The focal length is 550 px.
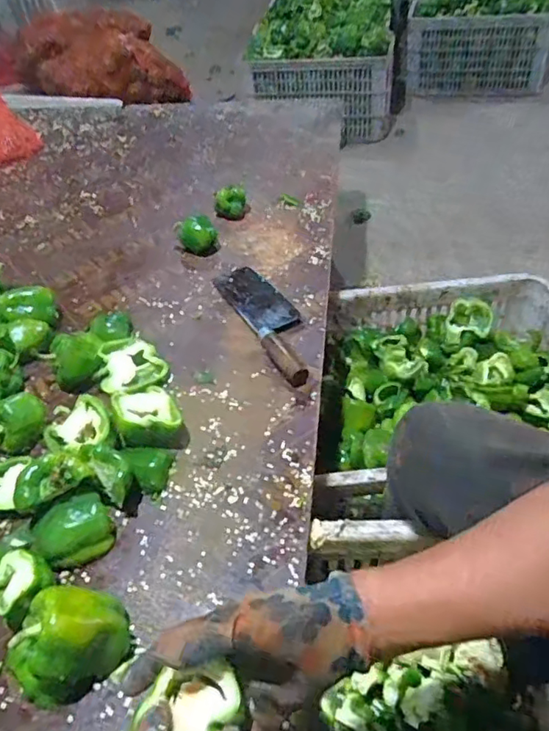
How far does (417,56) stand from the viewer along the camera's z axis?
210.1cm

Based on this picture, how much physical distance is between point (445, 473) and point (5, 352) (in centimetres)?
51.0

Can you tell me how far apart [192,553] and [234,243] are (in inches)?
18.89

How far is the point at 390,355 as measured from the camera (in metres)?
0.842

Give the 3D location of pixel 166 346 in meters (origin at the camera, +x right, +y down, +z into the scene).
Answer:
(-0.136, -0.025, 0.693)

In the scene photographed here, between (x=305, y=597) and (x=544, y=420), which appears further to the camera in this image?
(x=544, y=420)

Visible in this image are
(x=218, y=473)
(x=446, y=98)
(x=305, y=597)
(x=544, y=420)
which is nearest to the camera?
(x=305, y=597)

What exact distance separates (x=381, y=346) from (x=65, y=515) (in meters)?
0.553

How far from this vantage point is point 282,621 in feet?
1.166

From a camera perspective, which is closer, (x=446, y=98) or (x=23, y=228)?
(x=23, y=228)

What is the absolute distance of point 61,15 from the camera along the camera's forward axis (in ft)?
6.766

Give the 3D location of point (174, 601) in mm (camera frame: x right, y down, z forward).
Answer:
(-86, 201, 488)

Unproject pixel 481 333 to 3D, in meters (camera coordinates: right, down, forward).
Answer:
(0.327, -0.052, 0.873)

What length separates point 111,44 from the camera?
6.182 ft

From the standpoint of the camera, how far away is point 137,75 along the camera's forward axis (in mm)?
1930

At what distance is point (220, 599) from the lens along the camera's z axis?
0.487m

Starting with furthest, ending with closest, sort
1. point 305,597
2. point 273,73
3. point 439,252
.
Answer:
point 273,73 > point 439,252 > point 305,597

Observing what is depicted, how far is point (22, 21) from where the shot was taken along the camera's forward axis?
2042 mm

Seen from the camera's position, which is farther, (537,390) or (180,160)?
(180,160)

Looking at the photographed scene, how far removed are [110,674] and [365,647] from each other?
0.706 feet

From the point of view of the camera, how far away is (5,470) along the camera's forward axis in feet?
1.826

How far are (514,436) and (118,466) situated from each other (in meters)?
0.355

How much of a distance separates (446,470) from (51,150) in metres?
1.015
